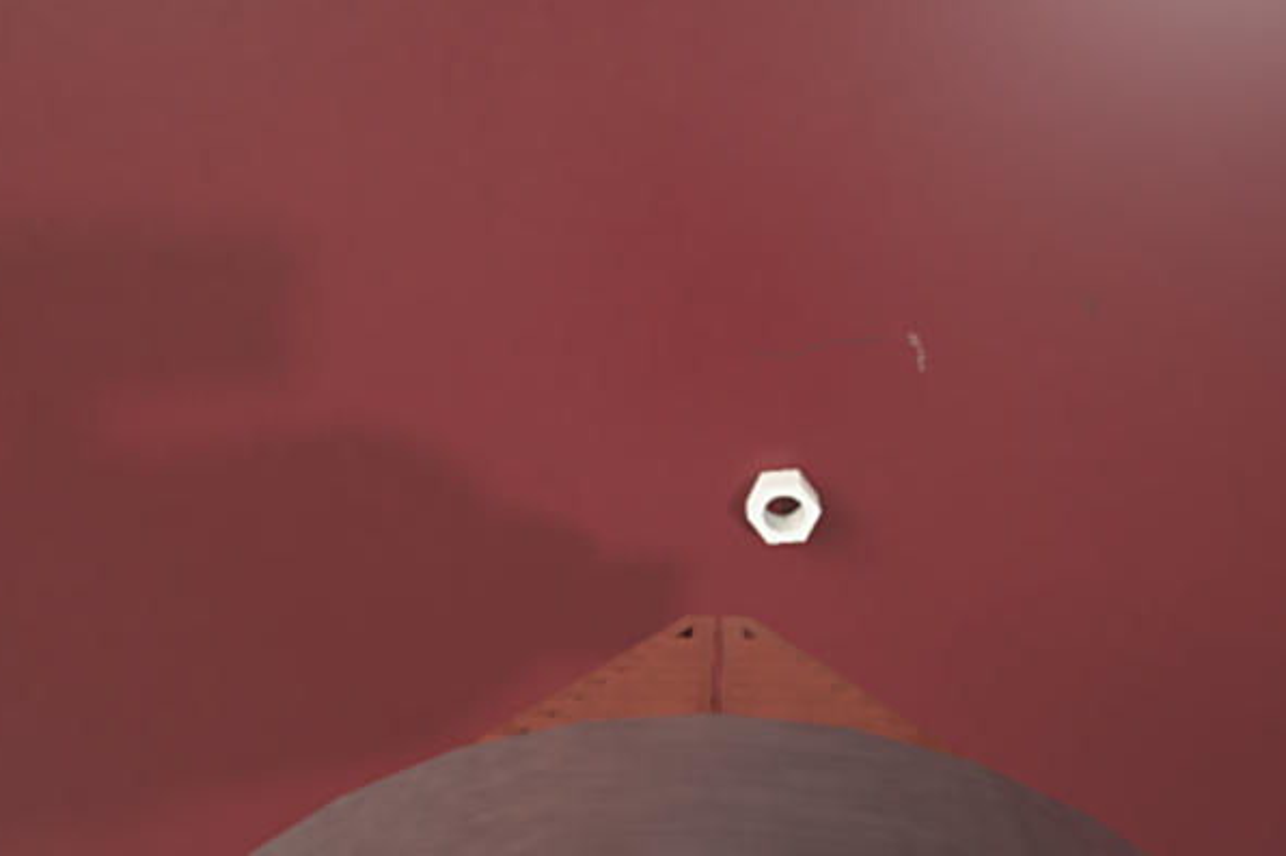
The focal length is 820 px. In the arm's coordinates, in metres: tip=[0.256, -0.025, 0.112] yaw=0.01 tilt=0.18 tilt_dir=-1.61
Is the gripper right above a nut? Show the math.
Nut: at (786, 525)
Where the gripper would land: (722, 499)
Error right in the image ≈ 0.010 m
Error up in the image ≈ -0.003 m
Image right, in the arm's axes = (cos(yaw), sin(yaw)) = (cos(0.01), sin(0.01)) = (1.000, 0.010)
Image up, in the arm's axes = (-sin(yaw), cos(yaw)) = (-0.010, 1.000)
Move = error right × image right + error up × image up = 0.010 × (1.000, 0.010) + (-0.003) × (-0.010, 1.000) = (0.010, -0.003) m
Goal = tip + move = (0.256, -0.025) + (0.010, -0.003) = (0.266, -0.028) m
Distance to move = √(0.010² + (-0.003)²) = 0.010 m
Lined up (within 0.02 m)? 0.010 < 0.02, so yes
